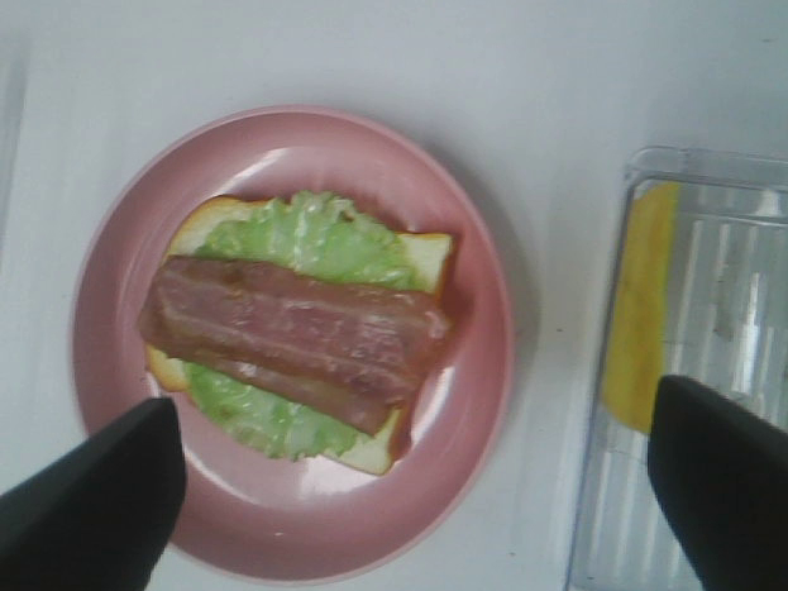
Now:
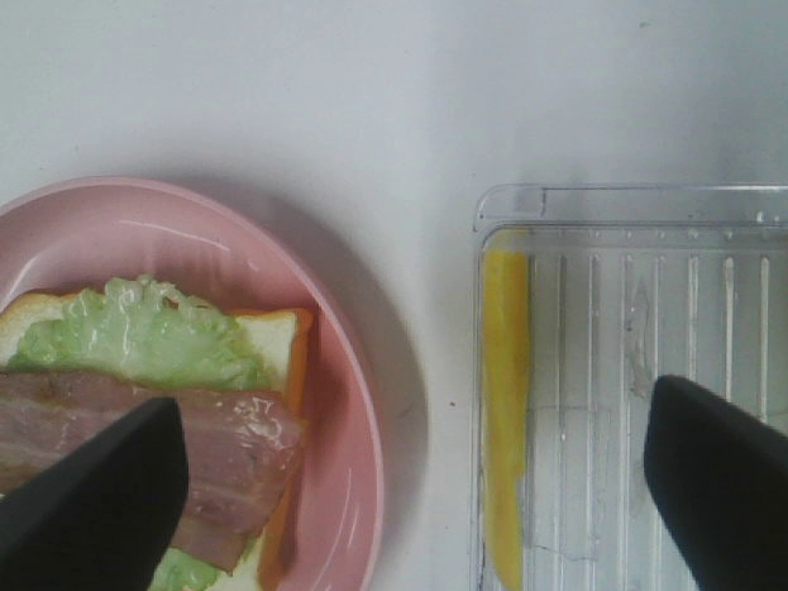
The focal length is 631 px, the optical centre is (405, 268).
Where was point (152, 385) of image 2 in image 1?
[324, 280]
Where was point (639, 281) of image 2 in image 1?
[735, 241]
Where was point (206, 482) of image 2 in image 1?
[361, 360]
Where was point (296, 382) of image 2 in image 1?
[439, 293]
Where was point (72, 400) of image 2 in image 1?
[255, 285]
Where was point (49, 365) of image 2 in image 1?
[232, 257]
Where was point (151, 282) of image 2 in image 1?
[333, 198]
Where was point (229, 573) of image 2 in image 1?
[372, 437]
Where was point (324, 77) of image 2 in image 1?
[484, 49]
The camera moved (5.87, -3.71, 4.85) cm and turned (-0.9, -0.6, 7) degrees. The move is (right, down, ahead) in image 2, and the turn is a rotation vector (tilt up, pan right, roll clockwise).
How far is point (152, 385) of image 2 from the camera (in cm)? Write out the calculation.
Match in image 1: (324, 280)
Lens distortion: small
With the camera's turn undone = (324, 280) rotated by (0.9, 0.6, -7) degrees = (332, 279)
Disparity in x = 332 - 152 = 180 px
Pixels from centre = 332 - 405 = -73 px
Depth = (focal length × move right - pixels from centre × move ahead) / disparity = (631 × 5.87 - (-73) × 4.85) / 180 = (3703.97 - (-354.05)) / 180 = 4058.02 / 180 = 22.5 cm
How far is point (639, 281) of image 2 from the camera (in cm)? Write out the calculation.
Match in image 1: (735, 241)
Lens distortion: small
With the camera's turn undone = (735, 241) rotated by (0.9, 0.6, -7) degrees = (737, 190)
Disparity in x = 737 - 639 = 98 px
Pixels from centre = 737 - 405 = 332 px
Depth = (focal length × move right - pixels from centre × move ahead) / disparity = (631 × 5.87 - 332 × 4.85) / 98 = (3703.97 - 1610.2) / 98 = 2093.77 / 98 = 21.4 cm
